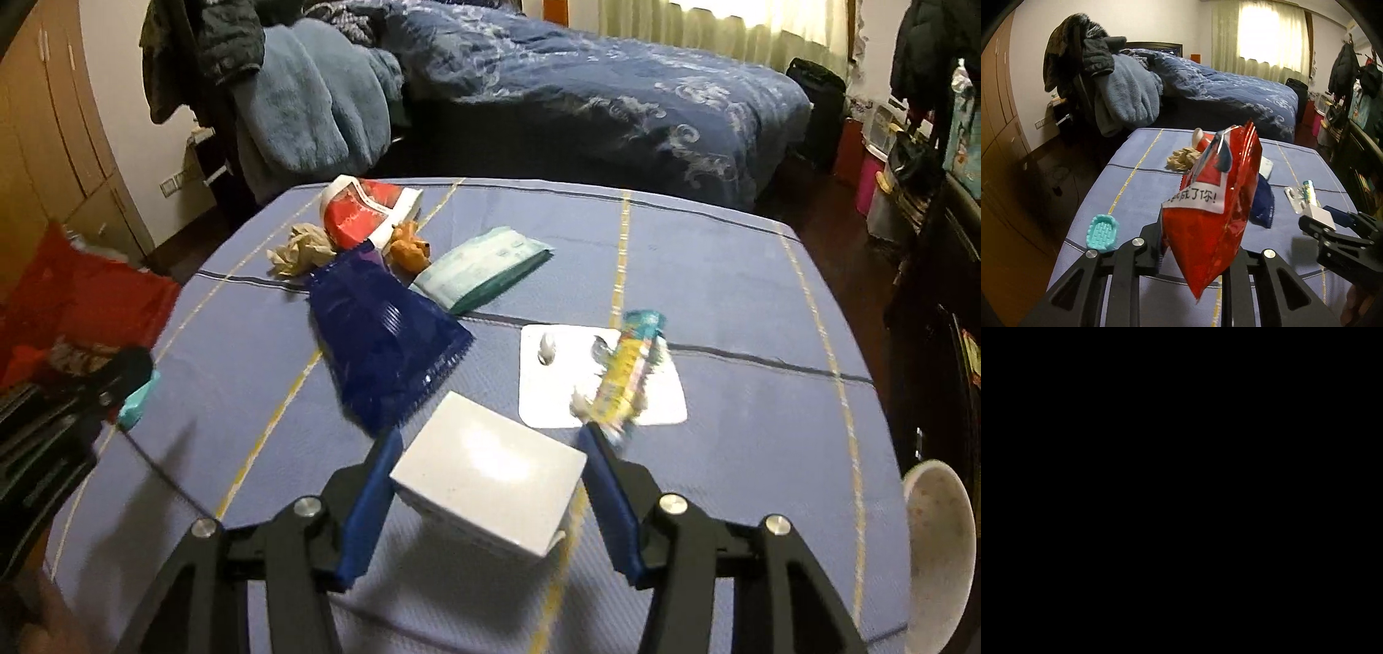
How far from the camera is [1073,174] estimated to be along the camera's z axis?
103.7 cm

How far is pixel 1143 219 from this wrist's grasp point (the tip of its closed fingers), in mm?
84

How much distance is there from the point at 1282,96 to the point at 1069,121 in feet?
5.690

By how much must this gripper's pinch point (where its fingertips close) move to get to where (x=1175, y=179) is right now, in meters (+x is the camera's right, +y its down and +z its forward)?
(-0.006, -0.023, 0.121)

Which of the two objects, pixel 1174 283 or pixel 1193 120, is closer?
pixel 1174 283

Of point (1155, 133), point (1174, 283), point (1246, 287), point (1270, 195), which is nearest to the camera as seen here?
point (1246, 287)

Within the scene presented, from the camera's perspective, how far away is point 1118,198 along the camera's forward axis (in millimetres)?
219

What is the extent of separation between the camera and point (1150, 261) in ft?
0.210

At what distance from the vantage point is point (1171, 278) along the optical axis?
0.136 metres

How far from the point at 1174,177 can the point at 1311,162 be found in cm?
37.3

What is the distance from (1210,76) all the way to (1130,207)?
87.3 centimetres

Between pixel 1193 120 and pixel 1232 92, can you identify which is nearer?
pixel 1232 92

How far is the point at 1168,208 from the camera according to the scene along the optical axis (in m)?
0.069

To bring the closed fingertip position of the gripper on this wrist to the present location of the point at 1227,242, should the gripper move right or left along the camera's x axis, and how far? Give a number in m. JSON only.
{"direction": "right", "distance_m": 0.020}

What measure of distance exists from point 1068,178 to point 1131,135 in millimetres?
990

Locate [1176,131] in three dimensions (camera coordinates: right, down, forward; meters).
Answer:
(-0.007, -0.106, 0.390)

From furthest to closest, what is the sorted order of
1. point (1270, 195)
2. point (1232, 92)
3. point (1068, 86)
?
point (1068, 86) → point (1232, 92) → point (1270, 195)

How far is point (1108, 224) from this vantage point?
0.179 metres

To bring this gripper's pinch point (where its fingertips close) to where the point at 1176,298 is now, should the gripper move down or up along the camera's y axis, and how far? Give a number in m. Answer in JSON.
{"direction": "down", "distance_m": 0.092}

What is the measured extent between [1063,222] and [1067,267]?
0.827 m

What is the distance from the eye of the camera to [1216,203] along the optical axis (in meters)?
0.059

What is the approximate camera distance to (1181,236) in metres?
0.062

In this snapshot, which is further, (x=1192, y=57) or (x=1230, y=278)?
(x=1192, y=57)

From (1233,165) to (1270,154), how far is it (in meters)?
0.321

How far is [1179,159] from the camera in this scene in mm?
269

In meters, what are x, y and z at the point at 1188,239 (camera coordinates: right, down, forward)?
(0.004, 0.028, 0.061)

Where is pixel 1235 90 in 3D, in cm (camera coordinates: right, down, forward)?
(25.8, -38.1, 60.1)
